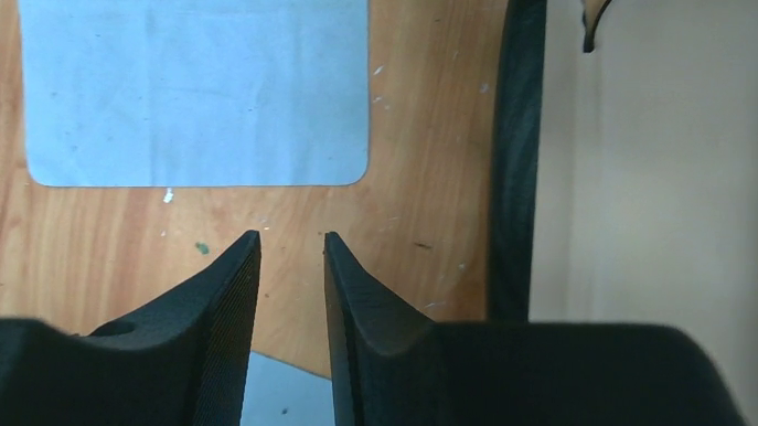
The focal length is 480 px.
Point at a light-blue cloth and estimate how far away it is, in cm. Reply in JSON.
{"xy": [194, 19], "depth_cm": 18.5}
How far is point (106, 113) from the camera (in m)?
0.190
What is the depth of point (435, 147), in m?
0.183
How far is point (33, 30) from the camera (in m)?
0.189
